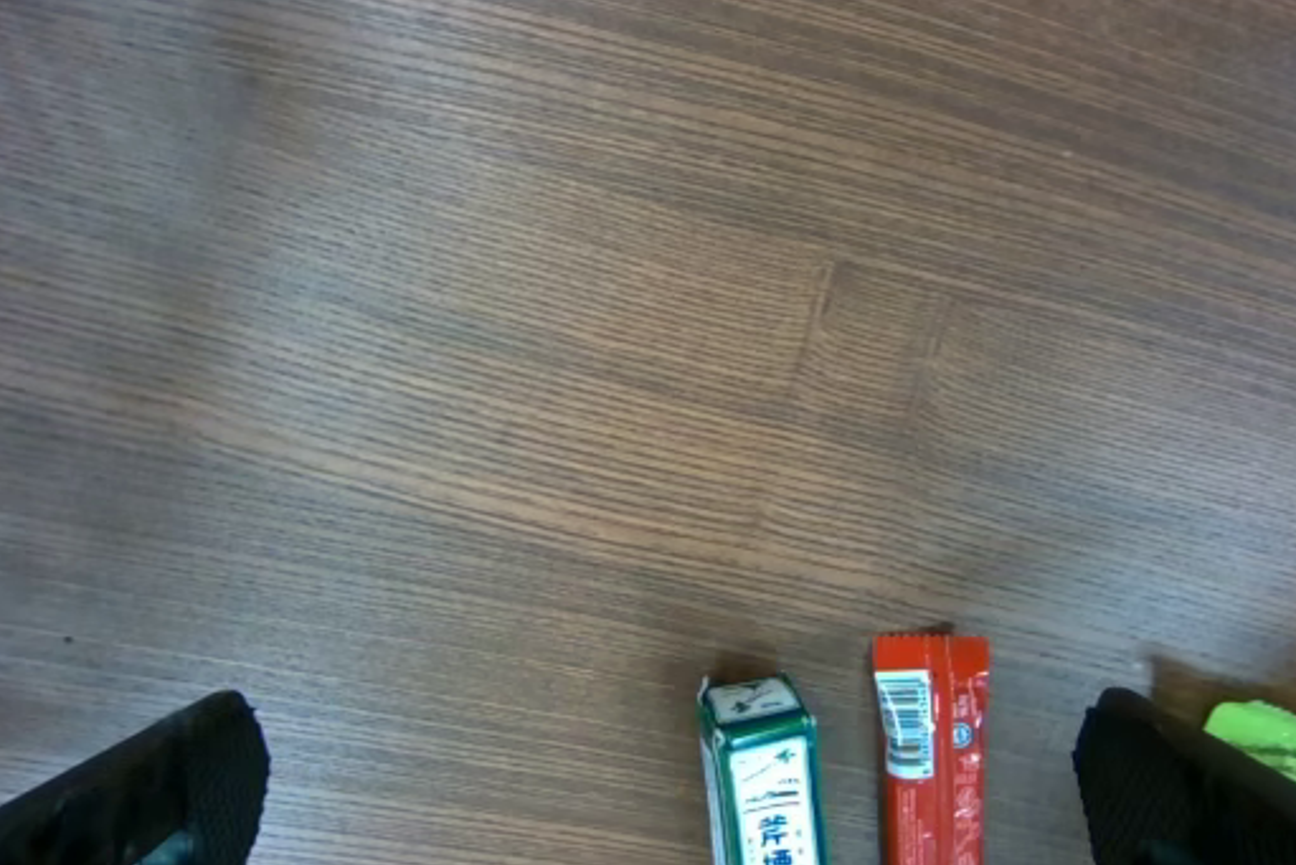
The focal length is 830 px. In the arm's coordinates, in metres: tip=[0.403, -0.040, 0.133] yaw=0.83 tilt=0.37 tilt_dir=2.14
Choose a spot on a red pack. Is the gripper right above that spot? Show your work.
Red pack: at (932, 668)
Going straight down, the gripper lands at: (623, 514)
Error right in the picture ≈ 0.092 m
Error up in the picture ≈ -0.047 m
Picture right, in the arm's axes = (cos(yaw), sin(yaw)) = (cos(0.83), sin(0.83)) = (0.675, 0.738)
Picture up, in the arm's axes = (-sin(yaw), cos(yaw)) = (-0.738, 0.675)
Move = error right * picture right + error up * picture up = 0.092 * (0.675, 0.738) + (-0.047) * (-0.738, 0.675) = (0.097, 0.036) m
New position = tip + move = (0.403, -0.040) + (0.097, 0.036) = (0.500, -0.004) m
Distance to move = sqrt(0.097^2 + 0.036^2) = 0.103 m
Lined up (within 0.02 m)? 0.103 >= 0.02, so no
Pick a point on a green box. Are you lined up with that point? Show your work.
Green box: at (762, 762)
Going straight down, the gripper lands at: (623, 514)
Error right in the picture ≈ 0.036 m
Error up in the picture ≈ -0.065 m
Picture right, in the arm's axes = (cos(yaw), sin(yaw)) = (cos(0.83), sin(0.83)) = (0.675, 0.738)
Picture up, in the arm's axes = (-sin(yaw), cos(yaw)) = (-0.738, 0.675)
Move = error right * picture right + error up * picture up = 0.036 * (0.675, 0.738) + (-0.065) * (-0.738, 0.675) = (0.072, -0.017) m
New position = tip + move = (0.403, -0.040) + (0.072, -0.017) = (0.475, -0.057) m
Distance to move = sqrt(0.072^2 + (-0.017)^2) = 0.074 m
Lined up (within 0.02 m)? 0.074 >= 0.02, so no
